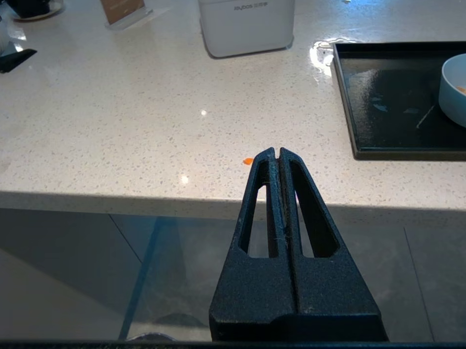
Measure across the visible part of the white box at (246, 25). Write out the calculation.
Real size: about 14.2 cm
Edge pixels: (201, 25), (292, 25)
Apparent size = 292 - 201 = 91 px
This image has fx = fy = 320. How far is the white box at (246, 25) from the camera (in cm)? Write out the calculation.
Depth = focal length * real size / apparent size = 320 * 14.2 / 91 = 49.9 cm
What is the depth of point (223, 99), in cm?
44.8
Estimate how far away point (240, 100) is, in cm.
44.5
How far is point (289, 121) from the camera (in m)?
0.411
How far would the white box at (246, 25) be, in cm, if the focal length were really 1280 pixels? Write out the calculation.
Depth = focal length * real size / apparent size = 1280 * 14.2 / 91 = 199.7 cm
